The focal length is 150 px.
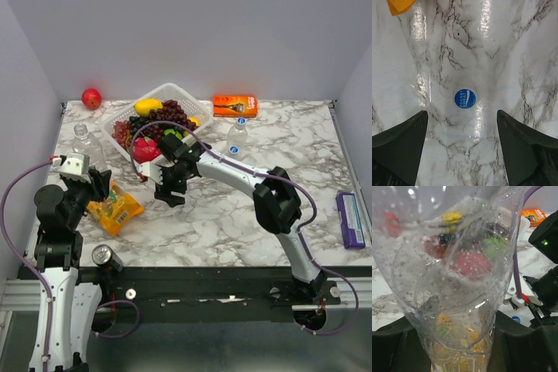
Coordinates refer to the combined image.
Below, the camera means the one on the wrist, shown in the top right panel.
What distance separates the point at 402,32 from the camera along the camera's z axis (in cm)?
17.1

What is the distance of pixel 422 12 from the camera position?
0.538 feet

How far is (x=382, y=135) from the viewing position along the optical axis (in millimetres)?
89

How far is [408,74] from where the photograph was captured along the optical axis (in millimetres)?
186

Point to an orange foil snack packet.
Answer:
(399, 4)

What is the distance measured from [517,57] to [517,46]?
0.013 meters

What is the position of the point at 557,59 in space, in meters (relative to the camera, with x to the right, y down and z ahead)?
(0.109, -0.040, 0.175)

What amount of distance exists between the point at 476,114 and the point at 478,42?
3.50 inches

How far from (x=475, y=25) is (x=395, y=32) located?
0.090m

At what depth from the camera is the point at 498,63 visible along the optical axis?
179mm

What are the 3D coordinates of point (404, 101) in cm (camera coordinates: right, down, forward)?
(-7.8, 1.1, 19.7)

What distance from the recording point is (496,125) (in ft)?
0.671

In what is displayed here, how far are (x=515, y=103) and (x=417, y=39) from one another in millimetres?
141

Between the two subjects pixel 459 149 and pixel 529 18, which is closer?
pixel 529 18

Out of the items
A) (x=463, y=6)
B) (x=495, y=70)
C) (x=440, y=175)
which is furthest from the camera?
(x=440, y=175)

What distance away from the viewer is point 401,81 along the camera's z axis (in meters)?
0.189

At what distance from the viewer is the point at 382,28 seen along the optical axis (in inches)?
6.70
